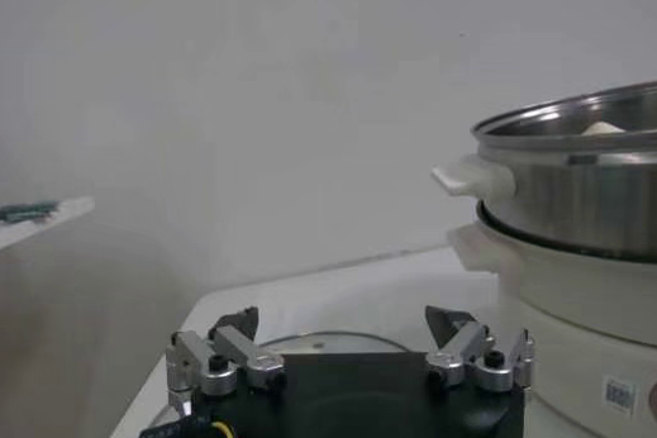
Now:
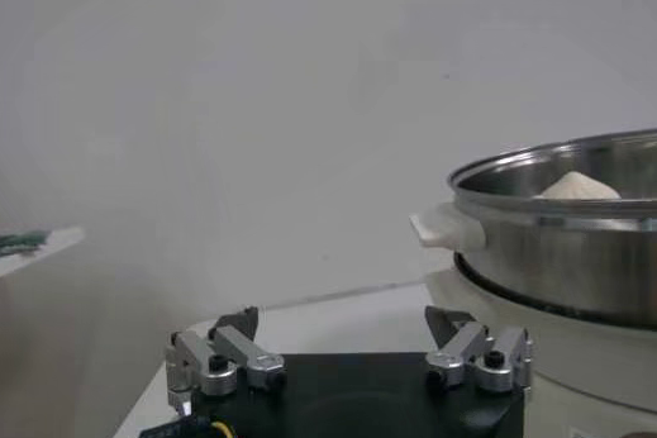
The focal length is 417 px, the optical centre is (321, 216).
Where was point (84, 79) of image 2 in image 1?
[87, 45]
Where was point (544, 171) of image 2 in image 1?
[569, 124]
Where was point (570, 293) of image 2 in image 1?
[608, 233]
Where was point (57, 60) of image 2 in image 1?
[58, 25]
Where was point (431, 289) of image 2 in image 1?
[454, 245]
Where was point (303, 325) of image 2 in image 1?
[317, 292]
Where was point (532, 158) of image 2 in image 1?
[557, 112]
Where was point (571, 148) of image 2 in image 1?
[599, 100]
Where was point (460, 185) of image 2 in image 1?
[486, 133]
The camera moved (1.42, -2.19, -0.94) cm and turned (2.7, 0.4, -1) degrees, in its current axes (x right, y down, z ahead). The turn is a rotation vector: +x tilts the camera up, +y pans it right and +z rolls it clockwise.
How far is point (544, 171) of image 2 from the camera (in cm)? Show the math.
In image 1: (569, 124)
Lens distortion: small
Without the rotation = (569, 124) rotated by (-2.7, -0.4, 1) degrees = (564, 149)
Shift in y = 149 - 171 = -22 px
Pixels from centre = 149 - 216 = -67 px
Depth = (focal length * move down - pixels from centre * move ahead) / shift = (417 * (-2.19) - (-67) * (-0.94)) / (-22) = (-913.23 - 62.98) / (-22) = -976.21 / (-22) = 44.4 cm
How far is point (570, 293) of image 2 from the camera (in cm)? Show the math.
In image 1: (608, 233)
Lens distortion: small
Without the rotation = (608, 233) rotated by (-2.7, -0.4, 1) degrees = (604, 258)
Shift in y = 258 - 293 = -35 px
Pixels from centre = 258 - 216 = 42 px
Depth = (focal length * move down - pixels from centre * move ahead) / shift = (417 * (-2.19) - 42 * (-0.94)) / (-35) = (-913.23 - (-39.48)) / (-35) = -873.75 / (-35) = 25.0 cm
